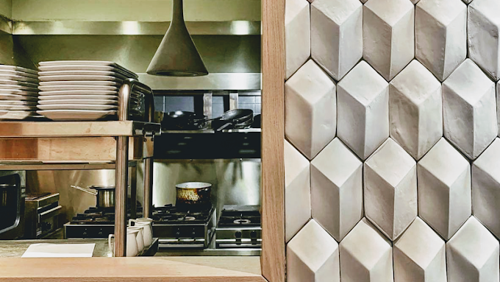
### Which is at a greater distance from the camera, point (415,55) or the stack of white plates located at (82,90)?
The stack of white plates located at (82,90).

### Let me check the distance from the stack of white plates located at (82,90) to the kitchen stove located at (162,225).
1.89 meters.

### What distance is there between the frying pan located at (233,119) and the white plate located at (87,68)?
2.25 meters.

